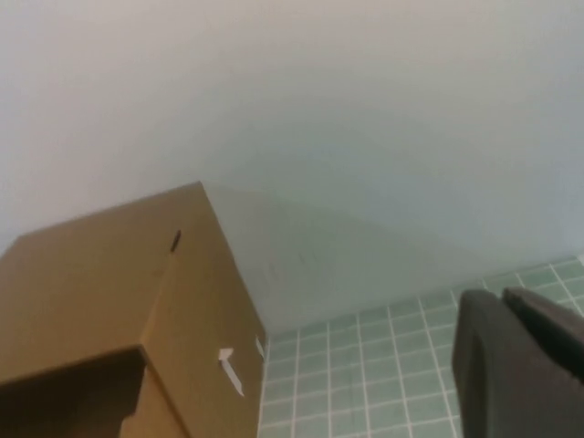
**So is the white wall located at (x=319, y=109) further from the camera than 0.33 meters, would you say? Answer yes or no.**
yes

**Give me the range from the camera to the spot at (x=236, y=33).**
~0.655 meters

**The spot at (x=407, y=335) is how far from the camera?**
~0.792 meters

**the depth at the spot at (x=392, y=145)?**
~0.729 meters

